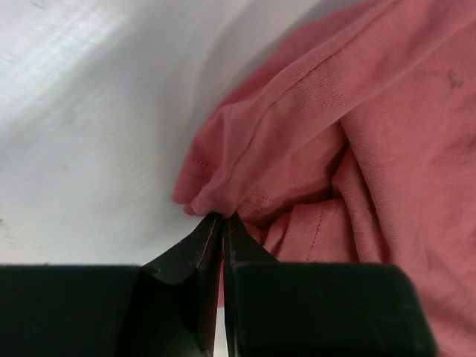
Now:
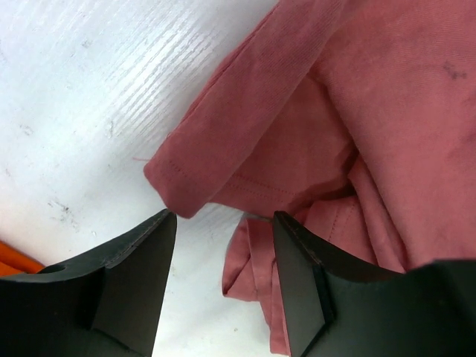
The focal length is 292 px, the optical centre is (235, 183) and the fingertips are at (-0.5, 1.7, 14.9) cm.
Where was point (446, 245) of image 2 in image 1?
[419, 248]
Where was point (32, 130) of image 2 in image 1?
out of view
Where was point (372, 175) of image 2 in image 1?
[365, 177]
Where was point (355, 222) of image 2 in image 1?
[338, 225]
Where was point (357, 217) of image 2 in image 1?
[340, 220]
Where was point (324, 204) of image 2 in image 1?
[306, 207]
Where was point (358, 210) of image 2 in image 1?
[343, 213]
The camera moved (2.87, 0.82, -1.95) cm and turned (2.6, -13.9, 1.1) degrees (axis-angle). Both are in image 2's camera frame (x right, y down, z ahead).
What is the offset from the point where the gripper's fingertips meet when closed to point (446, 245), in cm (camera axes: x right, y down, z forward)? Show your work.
In image 1: (419, 248)
Lens distortion: small
Corrected for the turn = (419, 248) rotated by (-2.6, 13.9, -1.1) degrees = (544, 273)
Parallax in x = 544 − 446 = 98 px
Pixels from centre = 544 − 235 = 309 px
Depth = (focal length × move right − pixels from centre × move ahead) / parallax = (292 × 2.87 − 309 × (-1.95)) / 98 = (838.04 − (-602.55)) / 98 = 1440.59 / 98 = 14.7 cm
Right of the camera ≈ 10.8 cm
Down from the camera ≈ 3.2 cm
Offset = (right, down, depth) − fingertips = (10.8, 3.2, 14.7) − (-0.5, 1.7, 14.9) = (11.3, 1.5, -0.2) cm
Between the fingers? no
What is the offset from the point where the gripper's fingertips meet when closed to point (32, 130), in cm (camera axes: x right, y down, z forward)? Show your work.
In image 1: out of view, so can't triangulate
Depth by eye ≈ 14.6 cm
Right of the camera ≈ -10.3 cm
Down from the camera ≈ -2.7 cm
Offset = (right, down, depth) − fingertips = (-10.3, -2.7, 14.6) − (-0.5, 1.7, 14.9) = (-9.8, -4.4, -0.3) cm
Between the fingers? no
